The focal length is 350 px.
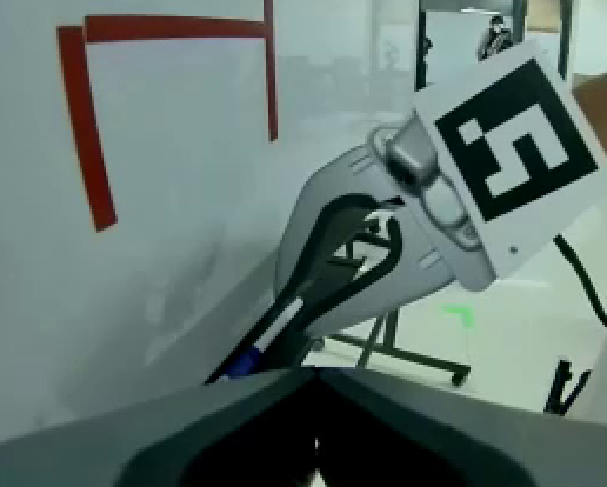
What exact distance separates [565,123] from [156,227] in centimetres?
18.6

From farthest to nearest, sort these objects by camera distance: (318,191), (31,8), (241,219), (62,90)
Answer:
(241,219), (318,191), (62,90), (31,8)

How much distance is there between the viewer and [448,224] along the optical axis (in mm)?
169

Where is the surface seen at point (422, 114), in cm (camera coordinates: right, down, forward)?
(5.5, -5.9, 15.0)

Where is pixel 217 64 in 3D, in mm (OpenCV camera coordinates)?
(-48, -97, 177)

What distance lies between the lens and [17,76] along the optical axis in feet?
0.30

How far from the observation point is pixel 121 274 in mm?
153

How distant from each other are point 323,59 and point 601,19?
17.362 ft

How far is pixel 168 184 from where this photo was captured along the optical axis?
0.17 m

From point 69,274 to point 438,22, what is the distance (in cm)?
516.9

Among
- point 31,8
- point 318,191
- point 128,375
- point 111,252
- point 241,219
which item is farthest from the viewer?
point 241,219

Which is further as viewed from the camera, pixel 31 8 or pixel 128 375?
pixel 128 375

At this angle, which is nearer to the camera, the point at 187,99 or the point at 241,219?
the point at 187,99

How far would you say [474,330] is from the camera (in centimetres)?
216.1

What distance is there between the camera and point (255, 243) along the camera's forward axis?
0.26 m

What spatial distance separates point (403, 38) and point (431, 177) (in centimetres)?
55.1

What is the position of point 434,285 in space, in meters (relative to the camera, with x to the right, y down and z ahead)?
(0.071, 0.024, 0.188)

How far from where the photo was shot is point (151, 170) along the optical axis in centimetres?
15.6

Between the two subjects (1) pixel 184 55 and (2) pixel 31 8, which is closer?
(2) pixel 31 8

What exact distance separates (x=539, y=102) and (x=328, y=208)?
0.13m

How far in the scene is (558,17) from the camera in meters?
3.34

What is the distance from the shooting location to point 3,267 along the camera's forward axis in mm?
103

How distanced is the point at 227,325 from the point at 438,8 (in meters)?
5.25
